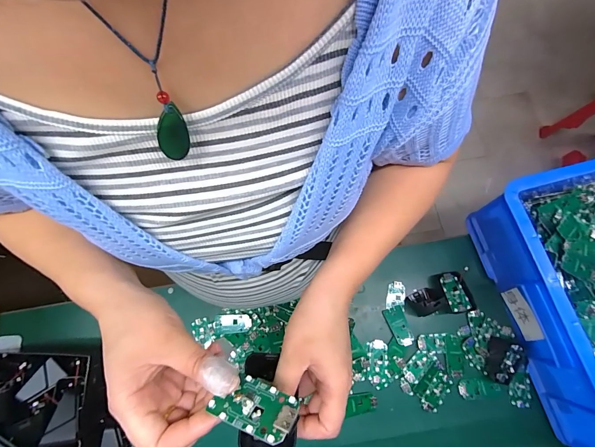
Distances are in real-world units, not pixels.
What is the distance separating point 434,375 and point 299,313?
38.7cm

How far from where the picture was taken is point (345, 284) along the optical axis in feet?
0.819

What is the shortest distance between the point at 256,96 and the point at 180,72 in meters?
0.038

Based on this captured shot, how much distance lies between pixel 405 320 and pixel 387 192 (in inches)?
12.50

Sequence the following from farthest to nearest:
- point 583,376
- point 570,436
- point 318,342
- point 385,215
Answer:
1. point 570,436
2. point 583,376
3. point 385,215
4. point 318,342

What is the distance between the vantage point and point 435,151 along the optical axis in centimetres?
27.0

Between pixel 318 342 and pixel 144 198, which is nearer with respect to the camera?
pixel 144 198

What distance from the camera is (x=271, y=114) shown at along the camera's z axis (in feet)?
0.569

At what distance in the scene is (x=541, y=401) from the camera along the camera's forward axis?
0.477 meters

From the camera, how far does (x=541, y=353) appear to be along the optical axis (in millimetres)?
462

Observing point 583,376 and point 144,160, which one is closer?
point 144,160

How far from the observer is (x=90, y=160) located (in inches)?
7.04

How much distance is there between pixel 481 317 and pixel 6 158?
0.623m

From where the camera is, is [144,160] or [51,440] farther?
[51,440]

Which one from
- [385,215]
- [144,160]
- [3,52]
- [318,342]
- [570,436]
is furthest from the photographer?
[570,436]

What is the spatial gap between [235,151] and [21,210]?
0.233 m

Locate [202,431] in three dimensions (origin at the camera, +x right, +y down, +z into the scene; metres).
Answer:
(-0.060, 0.132, 0.192)

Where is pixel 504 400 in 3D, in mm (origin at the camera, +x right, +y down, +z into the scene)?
(337, 288, 490)

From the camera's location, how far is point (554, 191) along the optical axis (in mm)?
487

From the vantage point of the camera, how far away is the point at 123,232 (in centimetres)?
21.1

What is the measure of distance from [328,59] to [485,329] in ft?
1.758

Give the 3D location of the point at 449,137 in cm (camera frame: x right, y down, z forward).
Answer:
(13.0, -7.3, 25.9)

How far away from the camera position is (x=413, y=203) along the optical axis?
11.60 inches
